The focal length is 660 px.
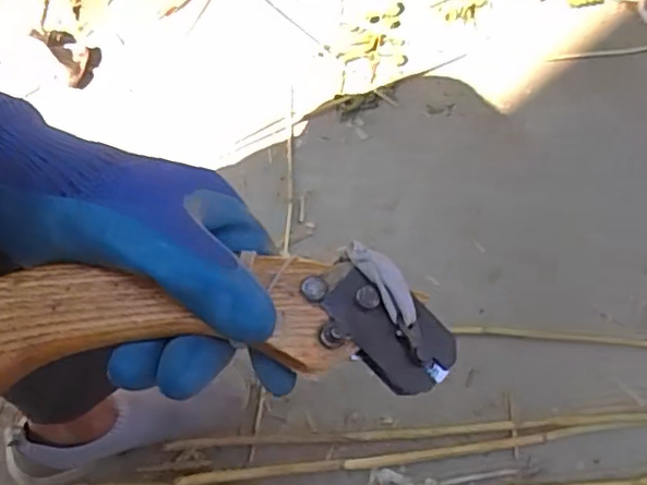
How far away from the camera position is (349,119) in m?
0.959

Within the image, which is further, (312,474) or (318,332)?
(312,474)

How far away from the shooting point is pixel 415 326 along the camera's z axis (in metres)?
0.259

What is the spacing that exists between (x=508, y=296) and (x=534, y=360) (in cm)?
10.0

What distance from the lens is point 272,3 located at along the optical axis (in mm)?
1079

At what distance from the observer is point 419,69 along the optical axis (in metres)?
1.019

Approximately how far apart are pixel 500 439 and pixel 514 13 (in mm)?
690

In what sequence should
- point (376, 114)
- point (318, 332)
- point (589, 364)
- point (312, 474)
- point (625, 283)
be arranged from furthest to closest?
point (376, 114)
point (625, 283)
point (589, 364)
point (312, 474)
point (318, 332)

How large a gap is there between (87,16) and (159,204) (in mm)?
933

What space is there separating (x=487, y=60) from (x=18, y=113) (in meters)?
0.894

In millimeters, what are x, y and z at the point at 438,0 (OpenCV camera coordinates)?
(187, -398, 1105)

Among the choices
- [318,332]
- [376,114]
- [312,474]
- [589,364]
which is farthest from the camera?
[376,114]

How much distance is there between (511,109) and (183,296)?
0.877m

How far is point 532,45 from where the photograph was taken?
1.060m

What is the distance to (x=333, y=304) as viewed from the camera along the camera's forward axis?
0.849ft

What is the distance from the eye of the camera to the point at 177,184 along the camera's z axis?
254 millimetres

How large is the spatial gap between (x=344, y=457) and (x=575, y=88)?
0.671m

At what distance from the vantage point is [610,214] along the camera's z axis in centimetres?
94.3

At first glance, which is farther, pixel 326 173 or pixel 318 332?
pixel 326 173

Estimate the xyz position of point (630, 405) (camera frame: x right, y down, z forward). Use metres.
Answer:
(0.350, 0.188, 0.791)

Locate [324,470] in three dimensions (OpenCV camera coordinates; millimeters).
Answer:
(1, 249, 720)

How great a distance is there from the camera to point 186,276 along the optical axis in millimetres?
227
